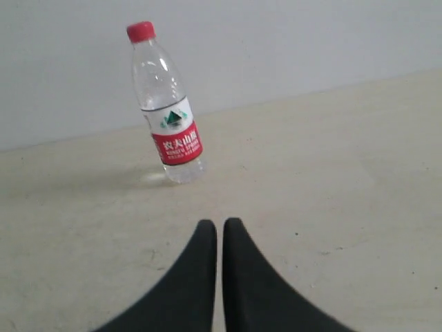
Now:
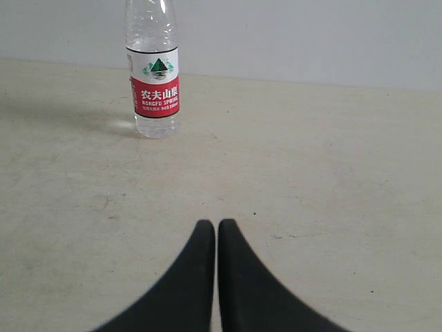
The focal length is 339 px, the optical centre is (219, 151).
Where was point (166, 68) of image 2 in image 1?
[180, 118]
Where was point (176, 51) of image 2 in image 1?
[186, 99]
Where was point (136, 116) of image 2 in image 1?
[165, 167]
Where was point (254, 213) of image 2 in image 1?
[296, 233]
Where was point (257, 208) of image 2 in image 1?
[298, 228]
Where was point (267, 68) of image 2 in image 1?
[279, 88]
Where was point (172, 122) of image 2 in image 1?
[199, 163]
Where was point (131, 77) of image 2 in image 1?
[151, 134]
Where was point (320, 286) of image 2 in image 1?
[379, 295]
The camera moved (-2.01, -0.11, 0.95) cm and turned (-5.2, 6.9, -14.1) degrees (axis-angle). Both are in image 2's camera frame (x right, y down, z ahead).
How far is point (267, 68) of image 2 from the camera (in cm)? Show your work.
Same point in image 1: (279, 88)
Lens distortion: small
Without the rotation = (279, 88) rotated by (5.2, -6.9, 14.1) degrees = (256, 69)
Parallax in x = 256 - 267 = -11 px
Pixels from centre = 256 - 219 = 37 px
Depth = (focal length * move right - pixels from centre * move ahead) / parallax = (339 * (-2.01) - 37 * 0.95) / (-11) = (-681.39 - 35.15) / (-11) = -716.54 / (-11) = 65.1 cm
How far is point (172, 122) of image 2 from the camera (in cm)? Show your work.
Same point in image 1: (199, 163)
Lens distortion: small
Without the rotation = (199, 163) rotated by (5.2, -6.9, 14.1) degrees = (159, 122)
Parallax in x = 159 - 172 = -13 px
Pixels from centre = 159 - 219 = -60 px
Depth = (focal length * move right - pixels from centre * move ahead) / parallax = (339 * (-2.01) - (-60) * 0.95) / (-13) = (-681.39 - (-57)) / (-13) = -624.39 / (-13) = 48.0 cm
